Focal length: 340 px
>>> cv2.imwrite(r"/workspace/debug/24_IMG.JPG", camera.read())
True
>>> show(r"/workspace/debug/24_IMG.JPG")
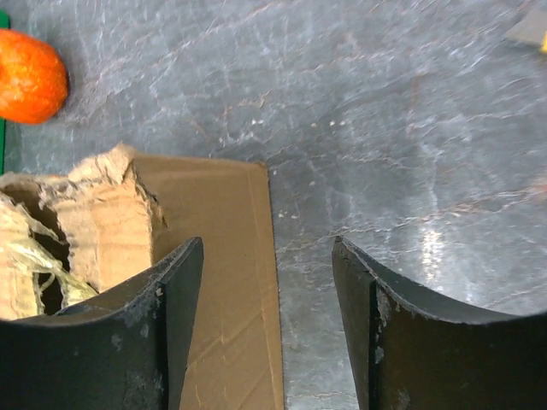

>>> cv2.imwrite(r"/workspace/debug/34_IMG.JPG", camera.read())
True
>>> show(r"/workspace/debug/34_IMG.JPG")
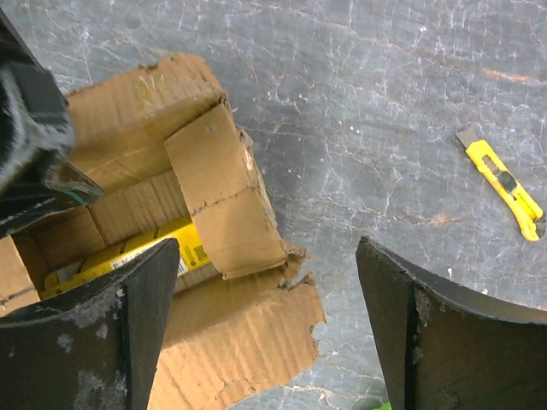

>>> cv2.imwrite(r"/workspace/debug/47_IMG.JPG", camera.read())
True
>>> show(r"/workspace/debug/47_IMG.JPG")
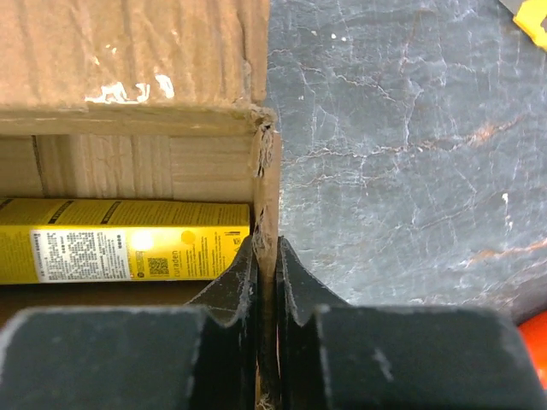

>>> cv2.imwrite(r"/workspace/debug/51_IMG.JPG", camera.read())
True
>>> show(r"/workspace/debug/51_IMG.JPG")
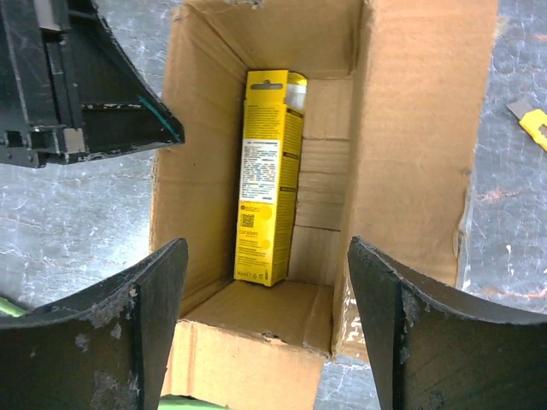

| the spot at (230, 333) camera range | 20.1 centimetres |
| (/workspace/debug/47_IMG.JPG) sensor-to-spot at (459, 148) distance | 25.0 centimetres |
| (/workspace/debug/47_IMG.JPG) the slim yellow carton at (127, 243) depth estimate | 19.3 centimetres |
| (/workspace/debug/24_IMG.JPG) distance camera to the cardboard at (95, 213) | 14.0 centimetres |
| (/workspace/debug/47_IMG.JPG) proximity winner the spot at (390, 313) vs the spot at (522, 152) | the spot at (390, 313) |
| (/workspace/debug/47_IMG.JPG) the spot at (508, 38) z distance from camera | 23.5 centimetres |
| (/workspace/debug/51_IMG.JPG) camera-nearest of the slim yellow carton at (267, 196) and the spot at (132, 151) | the spot at (132, 151) |
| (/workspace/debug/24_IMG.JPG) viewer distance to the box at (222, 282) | 18.5 centimetres |
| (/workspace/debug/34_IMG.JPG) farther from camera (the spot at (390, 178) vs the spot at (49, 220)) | the spot at (390, 178) |
